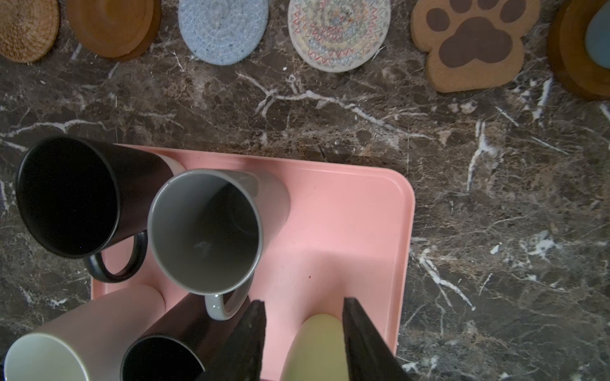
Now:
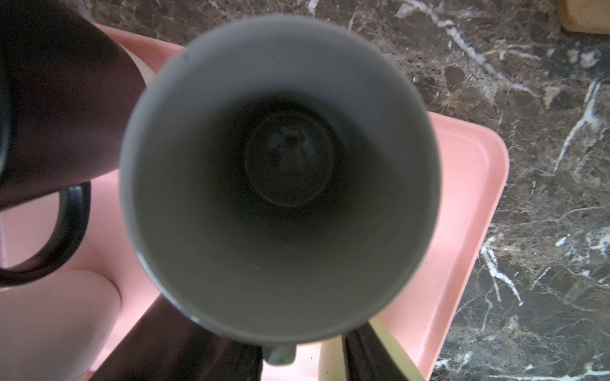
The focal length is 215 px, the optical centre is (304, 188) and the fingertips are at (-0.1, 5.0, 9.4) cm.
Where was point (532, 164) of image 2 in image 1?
[445, 188]
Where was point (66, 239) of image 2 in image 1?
[136, 260]
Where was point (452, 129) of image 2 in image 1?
[366, 172]
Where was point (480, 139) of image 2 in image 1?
[390, 176]
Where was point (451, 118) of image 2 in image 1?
[358, 165]
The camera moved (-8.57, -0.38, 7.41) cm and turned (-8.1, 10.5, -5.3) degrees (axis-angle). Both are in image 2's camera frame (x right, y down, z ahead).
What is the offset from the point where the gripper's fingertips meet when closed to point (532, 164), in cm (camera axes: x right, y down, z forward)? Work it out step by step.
Match in image 1: (445, 188)
Lens distortion: small
With the camera's turn undone = (445, 188) rotated by (8.1, -10.5, 5.3) degrees = (396, 169)
Parallax in x = 396 - 532 = -136 px
Pixels from centre = 396 - 304 = 92 px
Depth = (focal length · move right - pixels from centre · move ahead) / parallax = (215 · (-8.57) - 92 · 7.41) / (-136) = (-1842.55 - 681.72) / (-136) = -2524.27 / (-136) = 18.6 cm
Right of the camera = (x - centre x) · depth / focal length = (532 - 304) · 18.6 / 215 = 19.7 cm
Down from the camera = (y - centre y) · depth / focal length = (164 - 188) · 18.6 / 215 = -2.1 cm
Offset = (right, down, depth) - fingertips = (19.7, -2.1, 18.6) - (-0.1, 5.0, 9.4) = (19.8, -7.1, 9.2) cm
Between the fingers? no
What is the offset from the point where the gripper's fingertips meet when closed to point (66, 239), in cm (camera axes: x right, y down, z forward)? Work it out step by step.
Match in image 1: (136, 260)
Lens distortion: small, but non-square pixels can throw off triangulation
Depth ≈ 11.4 cm
Right of the camera ≈ -12.7 cm
Down from the camera ≈ 2.5 cm
Offset = (right, down, depth) - fingertips = (-12.7, 2.5, 11.4) - (-0.1, 5.0, 9.4) = (-12.6, -2.5, 2.0) cm
Between the fingers? no
